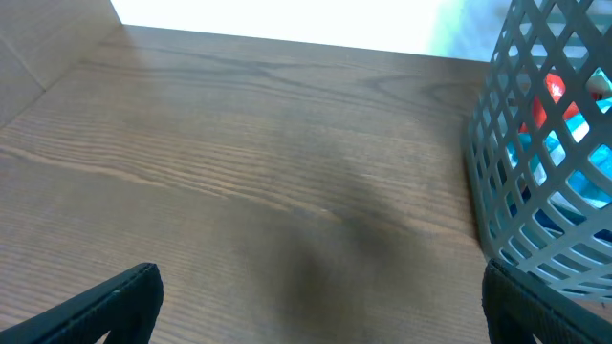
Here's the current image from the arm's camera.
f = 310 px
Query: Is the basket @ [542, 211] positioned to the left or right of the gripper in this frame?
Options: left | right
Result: right
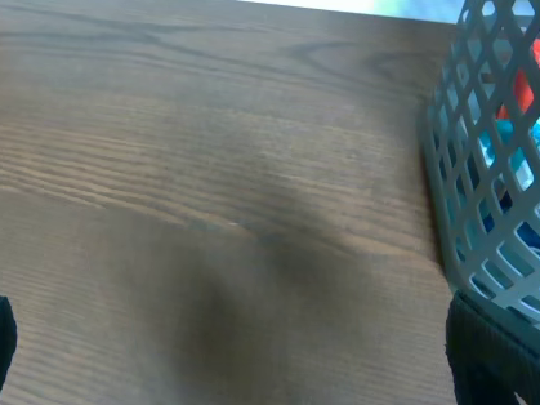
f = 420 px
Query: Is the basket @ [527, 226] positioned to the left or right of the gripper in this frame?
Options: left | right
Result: right
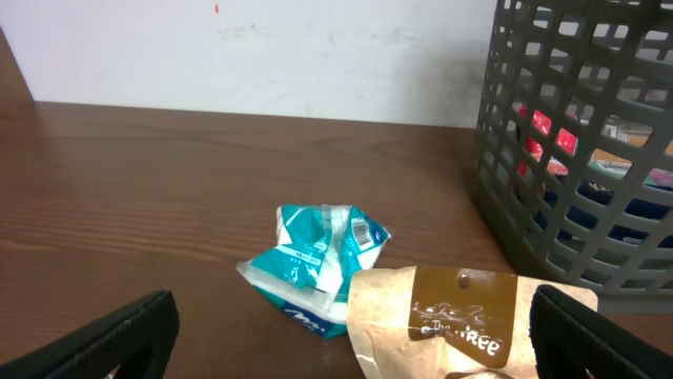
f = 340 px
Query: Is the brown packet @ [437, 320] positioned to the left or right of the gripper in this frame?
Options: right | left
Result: right
